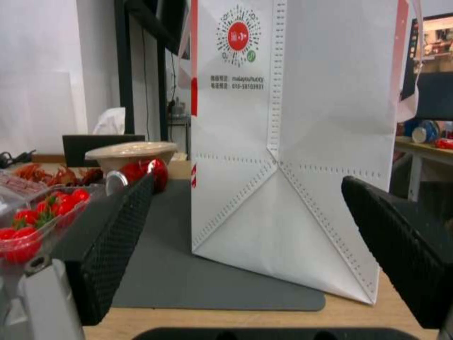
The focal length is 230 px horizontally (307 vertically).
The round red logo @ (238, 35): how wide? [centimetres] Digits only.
2.2
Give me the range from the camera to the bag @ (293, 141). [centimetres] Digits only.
22.4
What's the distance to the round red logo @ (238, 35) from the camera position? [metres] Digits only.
0.232
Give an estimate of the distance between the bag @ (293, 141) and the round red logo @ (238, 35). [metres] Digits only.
0.097
